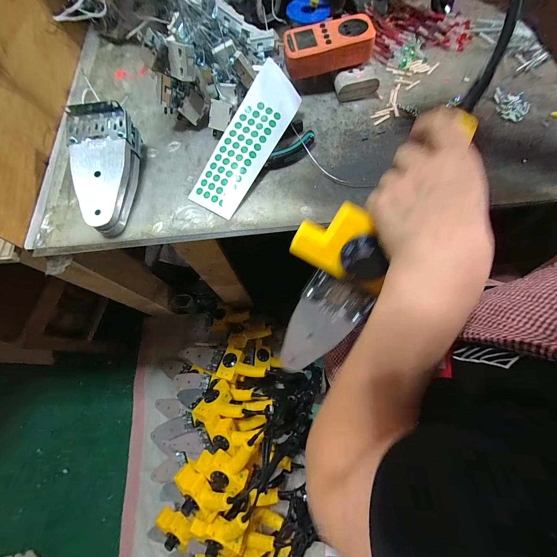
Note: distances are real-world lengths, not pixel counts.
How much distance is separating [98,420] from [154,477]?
32.8cm

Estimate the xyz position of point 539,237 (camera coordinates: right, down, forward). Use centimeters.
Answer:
(32.5, -5.1, 30.8)

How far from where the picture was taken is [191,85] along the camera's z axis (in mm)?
340

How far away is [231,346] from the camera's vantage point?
862 millimetres

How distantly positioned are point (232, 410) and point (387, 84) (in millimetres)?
810

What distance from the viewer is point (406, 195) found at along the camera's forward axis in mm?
178

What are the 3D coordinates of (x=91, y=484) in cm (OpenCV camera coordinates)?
(-67.4, 74.3, 89.4)

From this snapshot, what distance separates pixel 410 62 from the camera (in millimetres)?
417

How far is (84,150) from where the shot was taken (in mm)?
315

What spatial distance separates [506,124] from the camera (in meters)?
0.366

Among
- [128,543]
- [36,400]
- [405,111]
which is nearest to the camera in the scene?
[405,111]

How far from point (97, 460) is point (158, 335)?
48.3 centimetres

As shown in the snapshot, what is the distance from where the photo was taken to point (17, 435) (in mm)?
955

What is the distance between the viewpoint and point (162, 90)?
0.336 metres

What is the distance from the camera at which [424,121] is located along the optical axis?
201mm

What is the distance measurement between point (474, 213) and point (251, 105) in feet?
1.016

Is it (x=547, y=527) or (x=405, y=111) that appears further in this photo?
(x=405, y=111)

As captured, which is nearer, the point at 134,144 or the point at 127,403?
the point at 134,144

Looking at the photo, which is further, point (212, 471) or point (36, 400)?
point (36, 400)

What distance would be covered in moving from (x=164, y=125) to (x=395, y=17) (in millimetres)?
466

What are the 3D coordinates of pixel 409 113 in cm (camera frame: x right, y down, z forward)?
(20.2, -25.3, 38.1)

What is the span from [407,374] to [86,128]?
45.0 centimetres

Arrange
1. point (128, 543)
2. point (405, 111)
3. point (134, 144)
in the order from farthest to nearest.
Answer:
point (128, 543) > point (405, 111) > point (134, 144)
